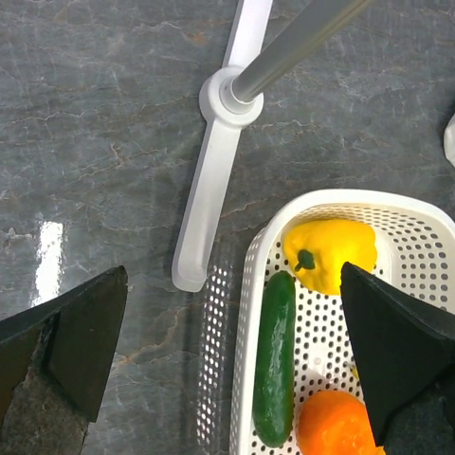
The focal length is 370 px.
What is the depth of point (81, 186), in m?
0.327
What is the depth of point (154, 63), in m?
0.348
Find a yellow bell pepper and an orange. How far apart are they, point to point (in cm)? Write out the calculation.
Yellow bell pepper: pixel (318, 246), depth ~ 33.9 cm
Orange: pixel (333, 421), depth ~ 35.2 cm
Offset in the image plane ~ 16.8 cm
Depth offset = 35.2 - 33.9 = 1.3 cm
Straight-line distance = sqrt(offset in the image plane**2 + depth offset**2) = sqrt(16.8**2 + 1.3**2) = 16.9 cm
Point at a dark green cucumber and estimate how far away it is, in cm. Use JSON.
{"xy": [274, 374], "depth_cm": 34.6}
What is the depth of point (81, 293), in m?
0.110
